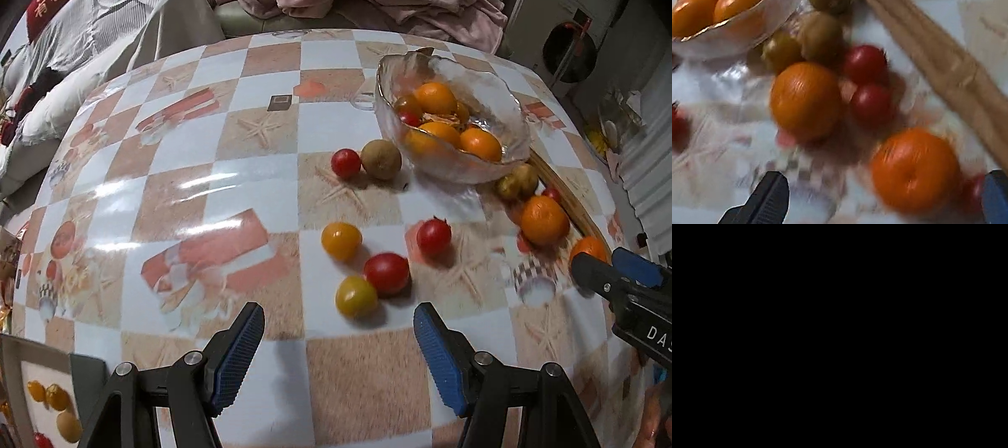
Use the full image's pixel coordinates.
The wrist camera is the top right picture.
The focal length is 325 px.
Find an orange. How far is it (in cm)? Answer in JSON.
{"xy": [916, 170], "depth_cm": 12.5}
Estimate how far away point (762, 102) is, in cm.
17.5
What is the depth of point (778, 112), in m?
0.15
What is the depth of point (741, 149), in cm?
16.4
